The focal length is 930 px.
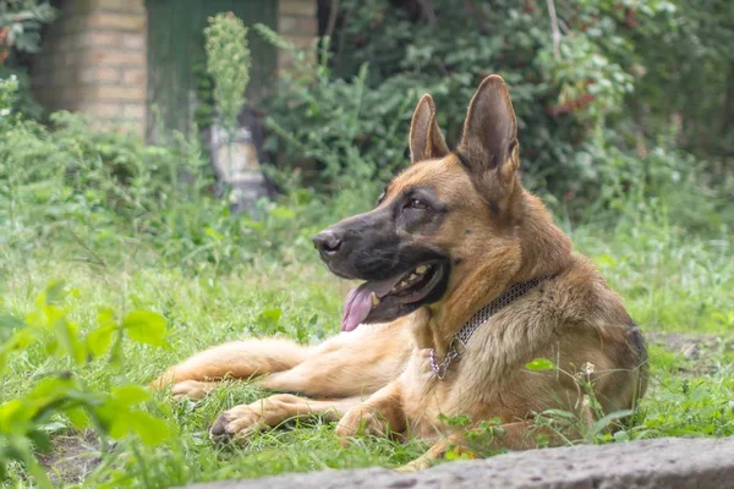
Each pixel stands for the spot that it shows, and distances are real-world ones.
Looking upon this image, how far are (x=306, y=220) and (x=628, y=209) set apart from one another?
2908 millimetres

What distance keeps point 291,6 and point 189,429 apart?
21.6 ft

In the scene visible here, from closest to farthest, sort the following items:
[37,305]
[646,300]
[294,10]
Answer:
[37,305], [646,300], [294,10]

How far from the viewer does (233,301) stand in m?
5.10

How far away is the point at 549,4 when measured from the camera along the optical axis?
8633 millimetres

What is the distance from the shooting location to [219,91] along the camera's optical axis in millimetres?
6293

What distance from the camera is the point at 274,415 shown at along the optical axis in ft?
11.3

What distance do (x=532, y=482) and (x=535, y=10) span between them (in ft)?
24.4

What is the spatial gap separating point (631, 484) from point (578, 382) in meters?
0.70

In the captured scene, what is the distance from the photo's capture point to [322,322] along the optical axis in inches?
192

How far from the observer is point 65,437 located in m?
3.29

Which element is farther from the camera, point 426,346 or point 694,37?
point 694,37

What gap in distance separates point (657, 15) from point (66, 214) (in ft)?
23.5

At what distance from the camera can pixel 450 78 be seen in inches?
337

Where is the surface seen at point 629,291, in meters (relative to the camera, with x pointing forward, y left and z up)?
(6.16, -1.75, -0.31)

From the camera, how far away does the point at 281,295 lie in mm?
5238

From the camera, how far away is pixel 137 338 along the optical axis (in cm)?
210

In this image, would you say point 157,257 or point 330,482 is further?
point 157,257

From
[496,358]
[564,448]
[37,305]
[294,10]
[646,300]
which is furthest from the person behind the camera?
[294,10]

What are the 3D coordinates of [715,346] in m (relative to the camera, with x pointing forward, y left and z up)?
(5.04, -1.89, -0.56)

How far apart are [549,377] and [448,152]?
3.36ft

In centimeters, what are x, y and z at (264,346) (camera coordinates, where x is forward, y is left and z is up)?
(400, 44, -44)

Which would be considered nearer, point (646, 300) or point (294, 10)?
point (646, 300)
